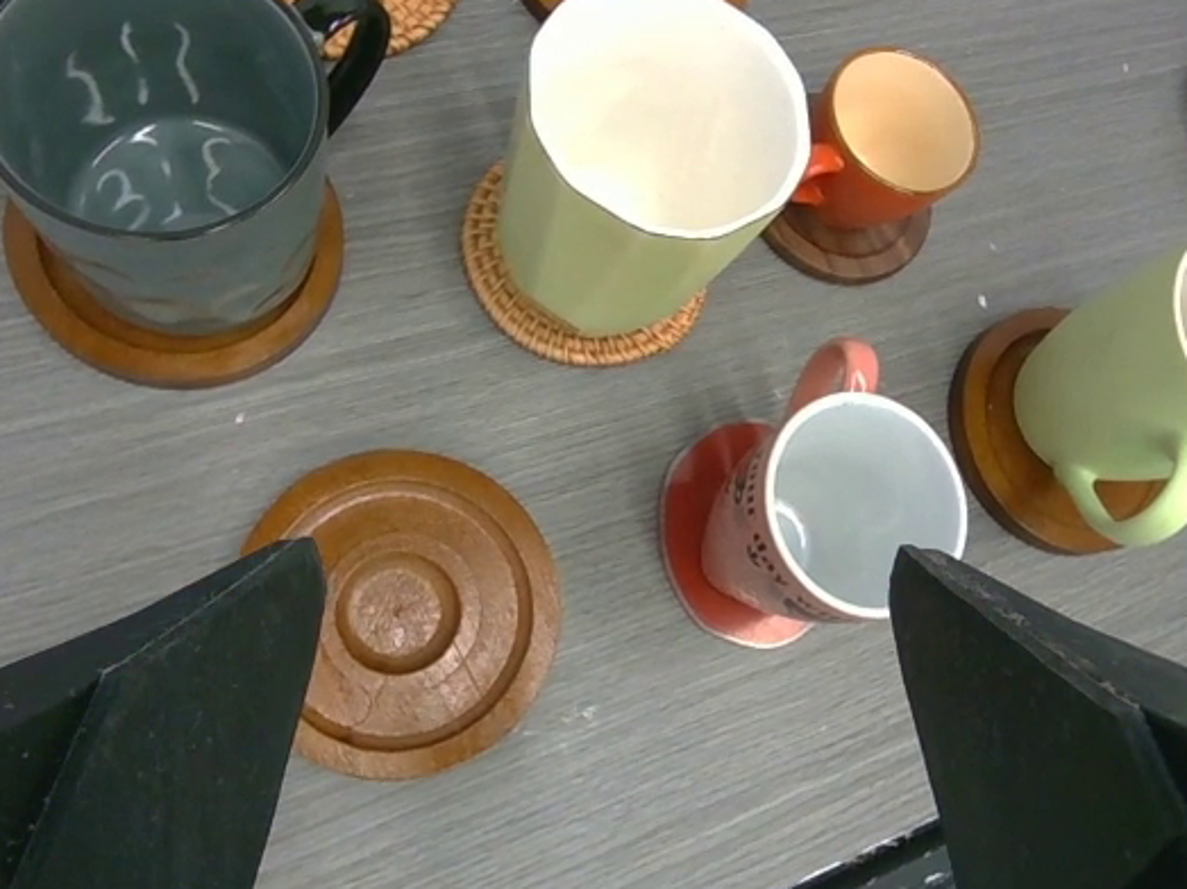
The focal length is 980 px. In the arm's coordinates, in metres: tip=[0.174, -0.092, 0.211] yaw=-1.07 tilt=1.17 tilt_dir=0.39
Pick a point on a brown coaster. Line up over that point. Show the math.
Brown coaster: at (443, 590)
Where the gripper would land: (457, 650)
Error right in the image ~ -0.006 m
Error up in the image ~ 0.020 m
Image right, in the arm's axes = (cos(yaw), sin(yaw)) = (cos(-1.07), sin(-1.07)) = (0.480, -0.877)
Image up, in the arm's axes = (-sin(yaw), cos(yaw)) = (0.877, 0.480)
Move = error right * image right + error up * image up = -0.006 * (0.480, -0.877) + 0.020 * (0.877, 0.480) = (0.015, 0.015) m
New position = tip + move = (0.174, -0.092) + (0.015, 0.015) = (0.189, -0.077) m
Length of the move = sqrt(0.015**2 + 0.015**2) = 0.021 m
Lined up before the move (within 0.02 m)? 0.021 >= 0.02, so no
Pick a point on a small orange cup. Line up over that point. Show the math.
Small orange cup: at (893, 119)
Where the gripper would land: (457, 650)
Error right in the image ~ 0.147 m
Error up in the image ~ 0.196 m
Image right, in the arm's axes = (cos(yaw), sin(yaw)) = (cos(-1.07), sin(-1.07)) = (0.480, -0.877)
Image up, in the arm's axes = (-sin(yaw), cos(yaw)) = (0.877, 0.480)
Move = error right * image right + error up * image up = 0.147 * (0.480, -0.877) + 0.196 * (0.877, 0.480) = (0.242, -0.035) m
New position = tip + move = (0.174, -0.092) + (0.242, -0.035) = (0.416, -0.127) m
Length of the move = sqrt(0.242**2 + (-0.035)**2) = 0.245 m
Lined up before the move (within 0.02 m)? 0.245 >= 0.02, so no
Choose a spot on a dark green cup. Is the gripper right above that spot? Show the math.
Dark green cup: at (157, 98)
Where the gripper would land: (457, 650)
Error right in the image ~ -0.108 m
Error up in the image ~ 0.165 m
Image right, in the arm's axes = (cos(yaw), sin(yaw)) = (cos(-1.07), sin(-1.07)) = (0.480, -0.877)
Image up, in the arm's axes = (-sin(yaw), cos(yaw)) = (0.877, 0.480)
Move = error right * image right + error up * image up = -0.108 * (0.480, -0.877) + 0.165 * (0.877, 0.480) = (0.093, 0.174) m
New position = tip + move = (0.174, -0.092) + (0.093, 0.174) = (0.267, 0.082) m
Length of the move = sqrt(0.093**2 + 0.174**2) = 0.197 m
Lined up (within 0.02 m)? 0.197 >= 0.02, so no
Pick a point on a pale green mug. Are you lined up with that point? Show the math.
Pale green mug: at (1185, 379)
Where the gripper would land: (457, 650)
Error right in the image ~ 0.222 m
Error up in the image ~ 0.085 m
Image right, in the arm's axes = (cos(yaw), sin(yaw)) = (cos(-1.07), sin(-1.07)) = (0.480, -0.877)
Image up, in the arm's axes = (-sin(yaw), cos(yaw)) = (0.877, 0.480)
Move = error right * image right + error up * image up = 0.222 * (0.480, -0.877) + 0.085 * (0.877, 0.480) = (0.181, -0.154) m
New position = tip + move = (0.174, -0.092) + (0.181, -0.154) = (0.355, -0.246) m
Length of the move = sqrt(0.181**2 + (-0.154)**2) = 0.238 m
Lined up (within 0.02 m)? 0.238 >= 0.02, so no
